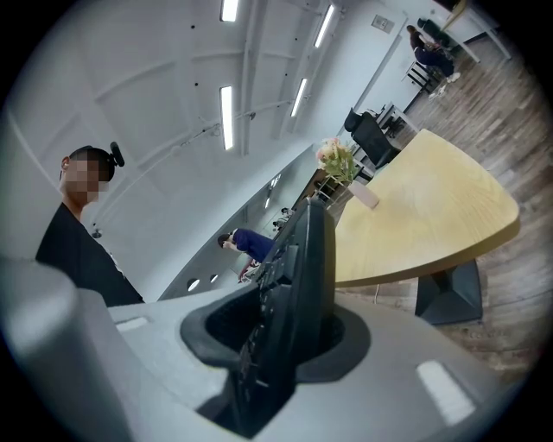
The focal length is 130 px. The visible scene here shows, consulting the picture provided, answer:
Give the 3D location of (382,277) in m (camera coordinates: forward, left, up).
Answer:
(0.229, -0.233, -0.126)

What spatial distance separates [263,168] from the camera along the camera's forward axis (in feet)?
13.454

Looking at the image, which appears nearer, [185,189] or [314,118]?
[185,189]

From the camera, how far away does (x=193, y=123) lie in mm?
2101

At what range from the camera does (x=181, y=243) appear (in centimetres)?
284.3

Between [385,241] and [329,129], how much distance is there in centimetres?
574.7

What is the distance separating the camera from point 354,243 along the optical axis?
0.424 metres

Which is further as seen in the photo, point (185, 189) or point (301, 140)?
point (301, 140)

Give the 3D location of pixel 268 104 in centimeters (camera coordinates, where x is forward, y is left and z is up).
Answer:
(307.7, 25.2, 343.5)

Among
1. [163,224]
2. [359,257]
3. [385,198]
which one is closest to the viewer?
[359,257]

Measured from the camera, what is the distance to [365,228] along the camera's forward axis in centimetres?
42.2

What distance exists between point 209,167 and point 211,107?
162.8cm

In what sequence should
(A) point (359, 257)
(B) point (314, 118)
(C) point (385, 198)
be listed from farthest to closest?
(B) point (314, 118), (C) point (385, 198), (A) point (359, 257)

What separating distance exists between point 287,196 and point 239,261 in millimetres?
3561

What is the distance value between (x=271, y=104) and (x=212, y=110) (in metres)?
1.924

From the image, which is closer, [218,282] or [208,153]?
[208,153]

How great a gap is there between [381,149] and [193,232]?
394.4 centimetres

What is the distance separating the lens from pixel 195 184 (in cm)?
332.2

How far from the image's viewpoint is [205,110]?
2.048 meters

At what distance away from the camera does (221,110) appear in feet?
5.538

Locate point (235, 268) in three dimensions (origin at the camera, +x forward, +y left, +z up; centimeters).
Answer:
(530.2, 178.3, -207.8)

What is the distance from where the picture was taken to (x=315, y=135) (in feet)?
15.888

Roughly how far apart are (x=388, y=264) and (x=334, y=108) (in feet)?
18.523
